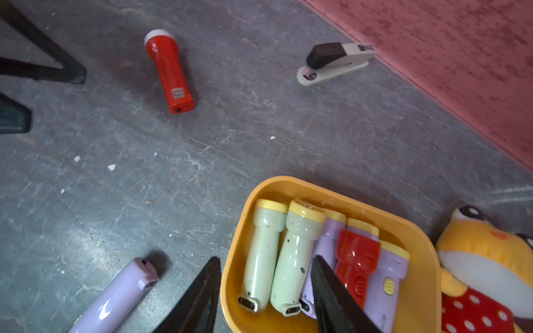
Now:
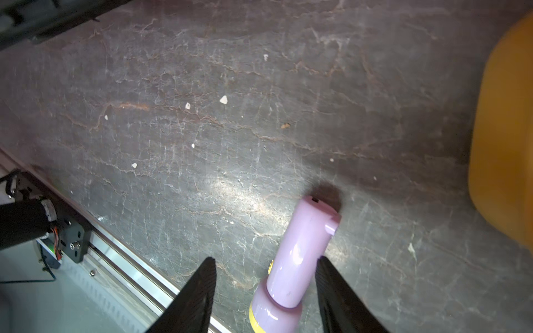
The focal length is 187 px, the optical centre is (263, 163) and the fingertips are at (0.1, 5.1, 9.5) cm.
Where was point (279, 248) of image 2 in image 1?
[94, 302]
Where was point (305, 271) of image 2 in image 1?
[107, 326]
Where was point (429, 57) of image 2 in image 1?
[236, 193]
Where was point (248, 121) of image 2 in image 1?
[123, 189]
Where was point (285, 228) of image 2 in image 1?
[110, 283]
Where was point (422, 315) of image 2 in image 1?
out of view
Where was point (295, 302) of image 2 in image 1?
out of view
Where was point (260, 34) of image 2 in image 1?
[158, 140]
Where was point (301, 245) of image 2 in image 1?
[113, 300]
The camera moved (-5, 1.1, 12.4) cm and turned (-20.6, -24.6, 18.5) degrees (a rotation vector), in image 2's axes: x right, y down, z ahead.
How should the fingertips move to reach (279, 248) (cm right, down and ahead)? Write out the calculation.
Same point in image 1: (94, 302)
Lens distortion: small, but non-square pixels can throw off triangulation
Estimated depth ≈ 17.2 cm
Right of the camera ≈ 1.5 cm
Down from the camera ≈ 7.3 cm
From the fingertips = (right, down, depth) − fingertips = (1.5, 7.3, 17.2) − (0.1, 5.1, 9.5) = (1.4, 2.2, 7.7) cm
If I closed now, would that point be between the fingertips? no
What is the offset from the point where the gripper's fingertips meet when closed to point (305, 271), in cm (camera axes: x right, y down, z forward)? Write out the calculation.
Same point in image 1: (107, 326)
Lens distortion: small, but non-square pixels can throw off triangulation
Estimated depth ≈ 15.6 cm
Right of the camera ≈ 3.6 cm
Down from the camera ≈ 8.4 cm
From the fingertips = (right, down, depth) − fingertips = (3.6, 8.4, 15.6) − (0.1, 5.1, 9.5) = (3.5, 3.3, 6.1) cm
If I closed now, would that point be between the fingertips? no
